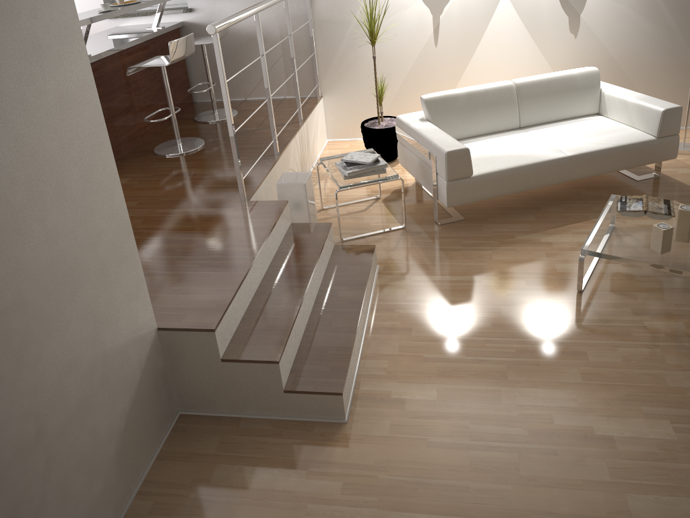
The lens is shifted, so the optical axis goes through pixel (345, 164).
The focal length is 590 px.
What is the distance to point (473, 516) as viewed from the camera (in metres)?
2.02

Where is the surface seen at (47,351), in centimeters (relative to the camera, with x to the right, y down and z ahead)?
(-90, 56, 178)

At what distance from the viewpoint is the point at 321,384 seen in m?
2.47

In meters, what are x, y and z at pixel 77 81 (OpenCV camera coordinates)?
(-0.89, -0.28, 1.96)

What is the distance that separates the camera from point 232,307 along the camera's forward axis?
2585mm

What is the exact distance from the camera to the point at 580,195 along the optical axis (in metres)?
4.18

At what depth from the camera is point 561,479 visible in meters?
2.12

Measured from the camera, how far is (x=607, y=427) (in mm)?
2312

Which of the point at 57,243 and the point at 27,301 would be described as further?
the point at 57,243

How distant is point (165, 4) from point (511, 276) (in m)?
3.73

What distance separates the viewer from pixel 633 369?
2585 mm

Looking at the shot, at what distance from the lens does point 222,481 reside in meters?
2.25

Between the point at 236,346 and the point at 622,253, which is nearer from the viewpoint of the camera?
the point at 236,346

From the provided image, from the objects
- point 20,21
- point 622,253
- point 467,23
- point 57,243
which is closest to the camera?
point 20,21

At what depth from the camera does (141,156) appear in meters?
4.47

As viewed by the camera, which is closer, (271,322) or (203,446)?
(203,446)

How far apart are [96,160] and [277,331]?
1076 millimetres

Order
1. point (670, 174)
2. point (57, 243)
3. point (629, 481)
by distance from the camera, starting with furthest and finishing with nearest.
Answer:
point (670, 174) > point (629, 481) > point (57, 243)

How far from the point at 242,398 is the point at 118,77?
9.51 ft

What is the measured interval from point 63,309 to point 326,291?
1483 millimetres

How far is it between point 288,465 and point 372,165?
200 centimetres

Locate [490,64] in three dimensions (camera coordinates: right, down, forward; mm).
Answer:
(1301, -891, 5261)

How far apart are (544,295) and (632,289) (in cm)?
46
